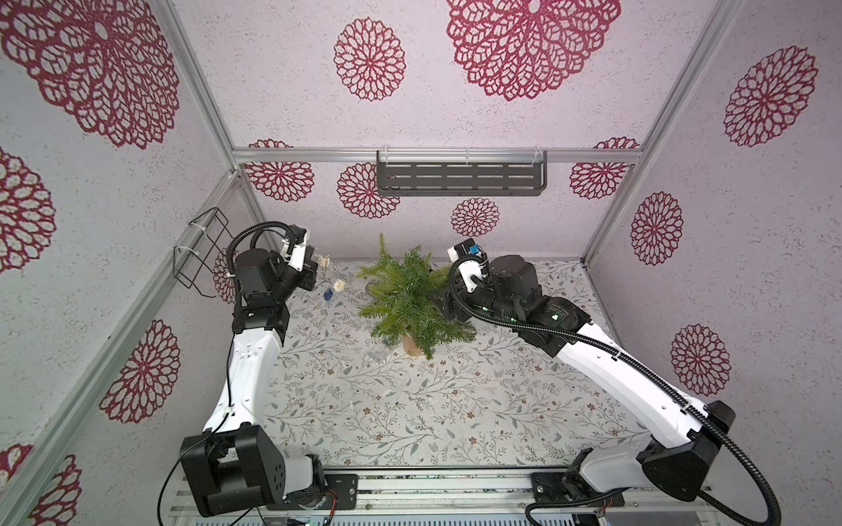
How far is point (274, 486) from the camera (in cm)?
43.2
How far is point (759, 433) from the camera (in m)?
0.655
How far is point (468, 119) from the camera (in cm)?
88.9
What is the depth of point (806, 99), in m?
0.571
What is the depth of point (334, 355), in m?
0.985
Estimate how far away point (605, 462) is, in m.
0.582
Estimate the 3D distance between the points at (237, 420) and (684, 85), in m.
1.172
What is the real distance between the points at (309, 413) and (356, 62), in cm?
89.5
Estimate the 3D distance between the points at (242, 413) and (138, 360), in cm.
40.0
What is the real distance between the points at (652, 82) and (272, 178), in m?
1.076
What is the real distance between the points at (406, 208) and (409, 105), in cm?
33.0
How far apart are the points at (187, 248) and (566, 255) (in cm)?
121.7
